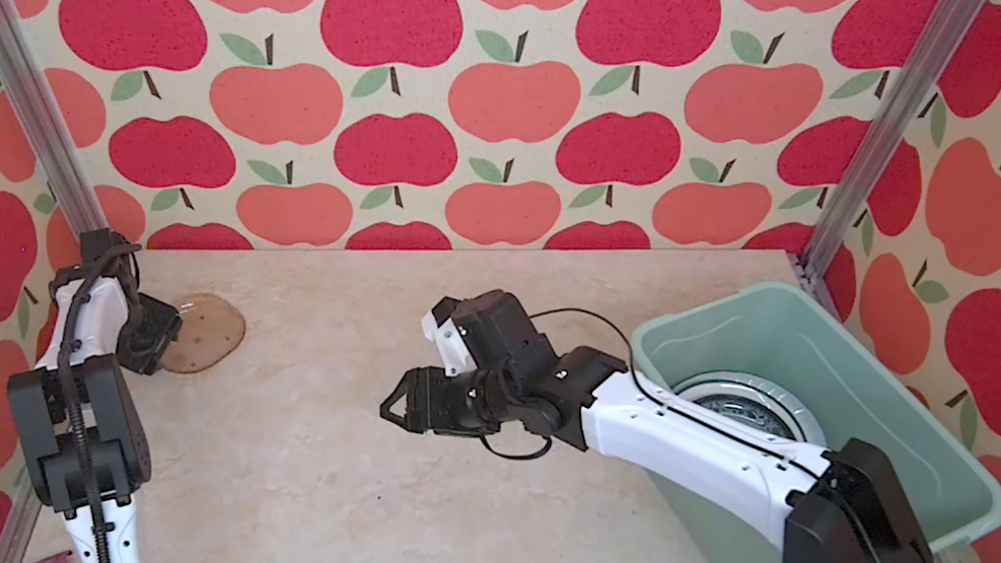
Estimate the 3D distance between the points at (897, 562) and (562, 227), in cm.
80.8
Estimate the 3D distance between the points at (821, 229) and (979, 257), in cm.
31.2
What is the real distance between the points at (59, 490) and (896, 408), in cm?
87.8
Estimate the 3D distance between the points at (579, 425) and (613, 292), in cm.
61.8
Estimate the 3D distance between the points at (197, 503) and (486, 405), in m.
0.448
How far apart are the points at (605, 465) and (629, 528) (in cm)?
8.8
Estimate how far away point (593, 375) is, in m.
0.634
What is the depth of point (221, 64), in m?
1.011
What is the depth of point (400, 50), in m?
1.007
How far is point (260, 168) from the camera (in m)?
1.144
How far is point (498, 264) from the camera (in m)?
1.235
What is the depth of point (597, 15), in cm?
97.4
